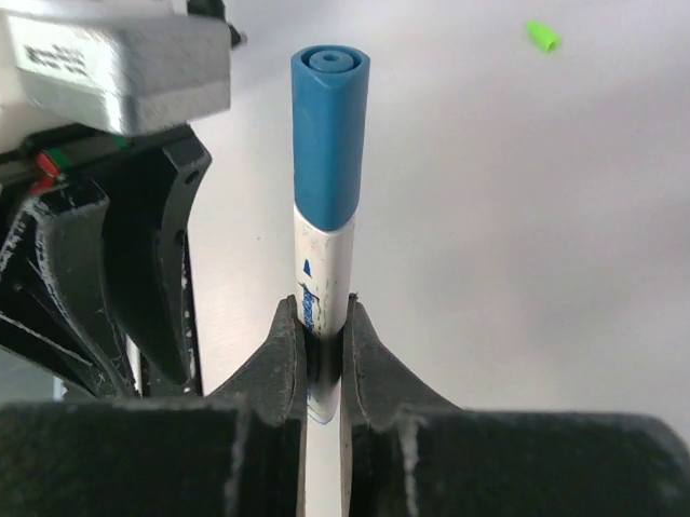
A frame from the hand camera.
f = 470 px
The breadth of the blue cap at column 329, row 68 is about 12 millimetres.
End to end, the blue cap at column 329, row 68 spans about 31 millimetres.
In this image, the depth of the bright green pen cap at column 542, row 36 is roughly 437 millimetres.
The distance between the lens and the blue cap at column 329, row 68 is 68 millimetres.
